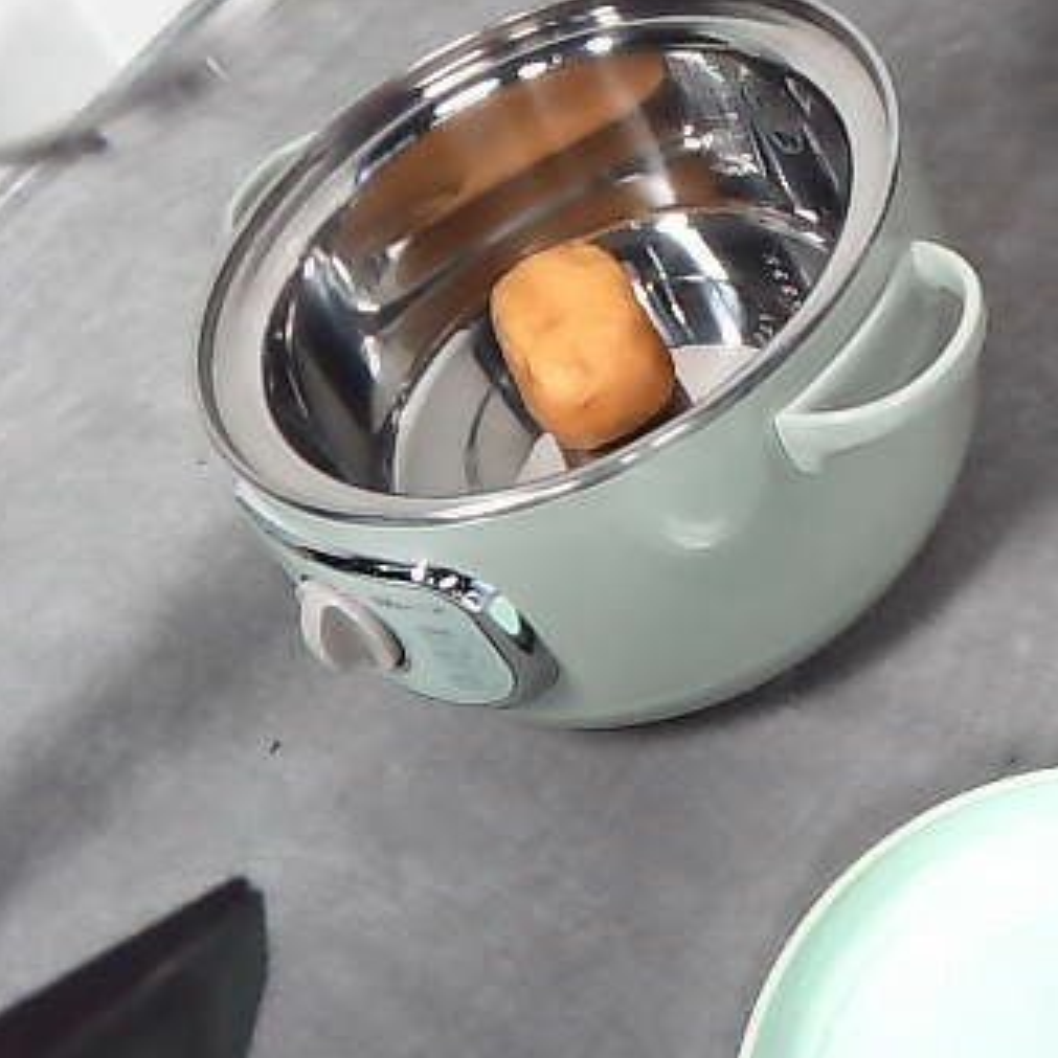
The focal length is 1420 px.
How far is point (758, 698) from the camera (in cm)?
48.0
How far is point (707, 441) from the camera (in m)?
0.38
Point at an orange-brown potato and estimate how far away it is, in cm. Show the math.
Location: (582, 350)
Edges: (516, 377), (642, 314)
Apparent span = sqrt((642 - 516)^2 + (377 - 314)^2) = 141 px
True span: about 4.7 cm
Depth = focal length * true span / apparent span = 1420 * 4.7 / 141 = 47.3 cm
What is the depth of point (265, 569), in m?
0.60
